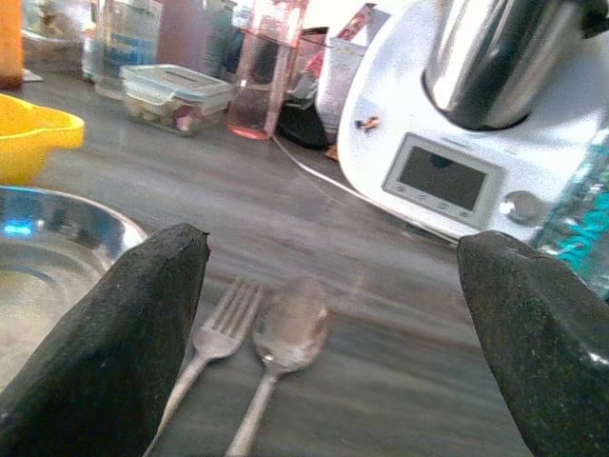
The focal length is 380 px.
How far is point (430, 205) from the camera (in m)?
0.434
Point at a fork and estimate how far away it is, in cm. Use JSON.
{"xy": [219, 338], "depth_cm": 21.1}
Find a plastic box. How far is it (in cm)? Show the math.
Location: (176, 99)
Edges: (122, 82), (220, 113)
Size in pixels = √((220 - 122)² + (113 - 82)²) = 103 px
Physical size ≈ 13.0 cm
Depth = focal length × physical size / size in pixels = 380 × 13.0 / 103 = 48.0 cm
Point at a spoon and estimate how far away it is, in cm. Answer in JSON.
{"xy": [290, 330], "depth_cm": 23.7}
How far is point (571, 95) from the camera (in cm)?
46.6
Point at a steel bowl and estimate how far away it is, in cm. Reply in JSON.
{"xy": [62, 240], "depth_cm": 22.8}
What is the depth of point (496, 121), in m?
0.461
